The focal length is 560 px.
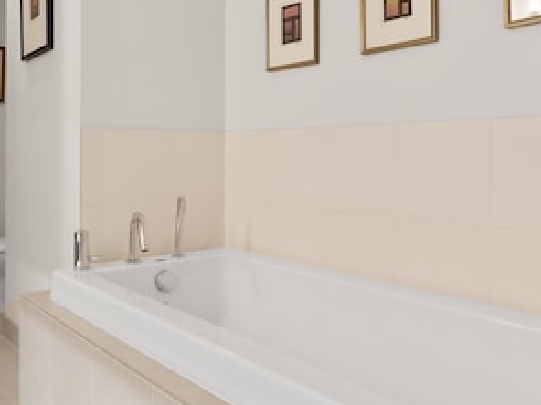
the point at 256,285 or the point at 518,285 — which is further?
the point at 256,285

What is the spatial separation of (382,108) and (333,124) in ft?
0.72

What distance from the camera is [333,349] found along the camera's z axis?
1.94 m

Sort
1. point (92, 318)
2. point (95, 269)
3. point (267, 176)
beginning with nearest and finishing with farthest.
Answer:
point (92, 318) < point (95, 269) < point (267, 176)

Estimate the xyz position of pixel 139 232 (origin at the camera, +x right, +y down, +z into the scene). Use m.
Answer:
(-0.50, 0.11, 2.09)

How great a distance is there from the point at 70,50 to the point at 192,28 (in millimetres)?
565

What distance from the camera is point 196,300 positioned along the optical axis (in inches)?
88.5

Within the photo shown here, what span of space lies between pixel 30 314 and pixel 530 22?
1765mm

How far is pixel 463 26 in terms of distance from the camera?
5.84 ft

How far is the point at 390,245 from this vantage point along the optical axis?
6.57ft

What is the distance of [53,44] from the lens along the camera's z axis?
7.61ft

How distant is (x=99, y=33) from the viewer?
215cm

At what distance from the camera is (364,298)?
191 centimetres

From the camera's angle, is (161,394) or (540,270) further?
(540,270)

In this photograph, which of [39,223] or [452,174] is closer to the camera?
[452,174]

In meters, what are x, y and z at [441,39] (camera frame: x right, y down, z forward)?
(0.52, -0.52, 1.83)

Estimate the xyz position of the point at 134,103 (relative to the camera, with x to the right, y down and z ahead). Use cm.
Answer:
(-58, -42, 229)

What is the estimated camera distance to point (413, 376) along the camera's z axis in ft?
5.63

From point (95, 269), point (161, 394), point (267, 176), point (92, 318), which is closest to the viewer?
point (161, 394)

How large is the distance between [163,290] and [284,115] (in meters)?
0.86

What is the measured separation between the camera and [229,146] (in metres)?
2.63

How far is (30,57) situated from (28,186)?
0.63 m

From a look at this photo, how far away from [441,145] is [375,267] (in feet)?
1.59
